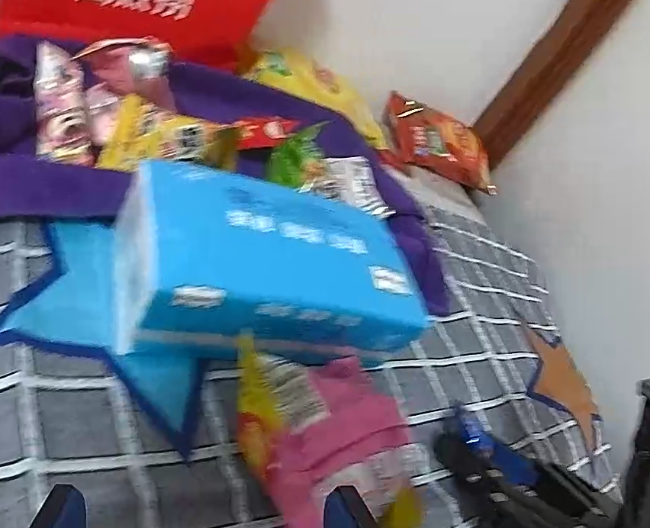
(1) Which is nearer in depth, the spot at 342,519 or the spot at 456,72? Answer in a sentence.
Solution: In the depth comparison of the spot at 342,519 and the spot at 456,72, the closer one is the spot at 342,519.
(2) Say the depth of the spot at 367,412. Answer in a sentence.
Solution: The spot at 367,412 lies at roughly 17.7 centimeters from the camera.
(3) Checking: how far is the spot at 252,409 from my camera right now? Answer in a sentence.
Solution: The camera sees the spot at 252,409 at a depth of 18.5 centimeters.
(4) checking depth order, the spot at 313,489 or the spot at 198,287 nearer the camera? Answer in a sentence.
Solution: Comparing the spot at 313,489 with the spot at 198,287, the nearer to the camera is the spot at 313,489.
(5) So how far away from us is the spot at 336,288 in this picture? Answer in a sentence.
Solution: The z-distance from the camera to the spot at 336,288 is 22.4 centimeters.
